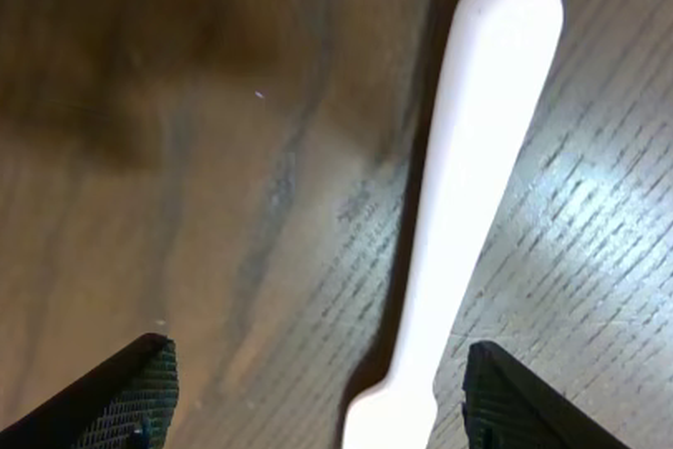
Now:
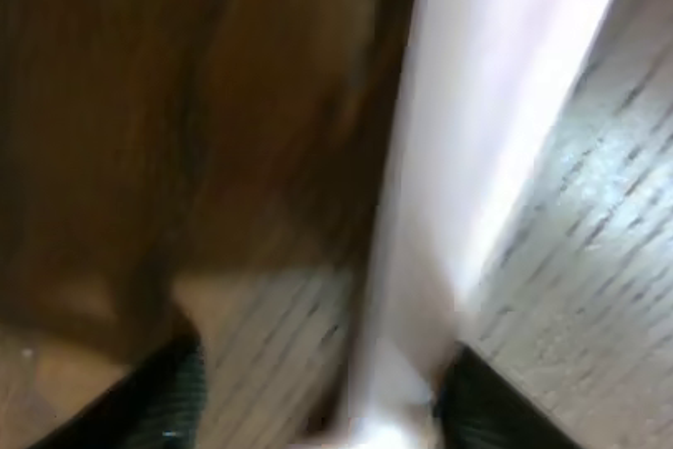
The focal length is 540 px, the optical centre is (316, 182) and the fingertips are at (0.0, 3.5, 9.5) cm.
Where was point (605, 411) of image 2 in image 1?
[550, 370]
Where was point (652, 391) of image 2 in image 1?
[580, 355]
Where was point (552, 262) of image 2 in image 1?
[509, 263]
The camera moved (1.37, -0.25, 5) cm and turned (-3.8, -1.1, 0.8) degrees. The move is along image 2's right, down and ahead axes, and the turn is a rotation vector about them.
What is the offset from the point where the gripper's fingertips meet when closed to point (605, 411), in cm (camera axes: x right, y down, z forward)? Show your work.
Same point in image 1: (550, 370)
Lens distortion: small
Without the rotation = (550, 370) rotated by (3.8, 1.1, -0.8) degrees = (560, 329)
Shift in y = 329 − 411 = -82 px
Pixels from centre = 329 − 182 = 147 px
Depth = (focal length × move down − pixels from centre × move ahead) ÷ shift = (540 × (-0.25) − 147 × 5) ÷ (-82) = (-135 − 735) ÷ (-82) = -870 ÷ (-82) = 10.6 cm
Right of the camera = (x − centre x) × depth ÷ focal length = (605 − 316) × 10.6 ÷ 540 = 5.7 cm
Down from the camera = (y − centre y) × depth ÷ focal length = (411 − 182) × 10.6 ÷ 540 = 4.5 cm
From the fingertips = (right, down, depth) − fingertips = (5.7, 4.5, 10.6) − (0.0, 3.5, 9.5) = (5.7, 1.0, 1.1) cm
Between the fingers? no
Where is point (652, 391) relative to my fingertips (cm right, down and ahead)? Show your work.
Same point in image 1: (580, 355)
Lens distortion: small
Without the rotation = (580, 355) rotated by (3.8, 1.1, -0.8) degrees = (590, 314)
Shift in y = 314 − 391 = -77 px
Pixels from centre = 314 − 182 = 132 px
Depth = (focal length × move down − pixels from centre × move ahead) ÷ shift = (540 × (-0.25) − 132 × 5) ÷ (-77) = (-135 − 660) ÷ (-77) = -795 ÷ (-77) = 10.3 cm
Right of the camera = (x − centre x) × depth ÷ focal length = (652 − 316) × 10.3 ÷ 540 = 6.4 cm
Down from the camera = (y − centre y) × depth ÷ focal length = (391 − 182) × 10.3 ÷ 540 = 4.0 cm
From the fingertips = (right, down, depth) − fingertips = (6.4, 4.0, 10.3) − (0.0, 3.5, 9.5) = (6.4, 0.5, 0.8) cm
Between the fingers? no
